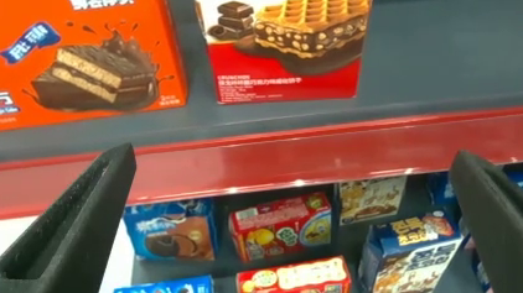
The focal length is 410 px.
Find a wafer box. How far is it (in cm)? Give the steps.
Position in the image: (283, 5)
Endpoints: (203, 30), (367, 30)
Size in the image = 367 − 203 = 164 px
Physical size ≈ 8.8 cm
Distance = focal length × physical size ÷ size in the image = 410 × 8.8 ÷ 164 = 22.0 cm
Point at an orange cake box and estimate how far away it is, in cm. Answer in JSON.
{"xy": [16, 43], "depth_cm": 21.5}
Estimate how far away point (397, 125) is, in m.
0.247
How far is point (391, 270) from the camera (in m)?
0.485
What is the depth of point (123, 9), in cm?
20.4
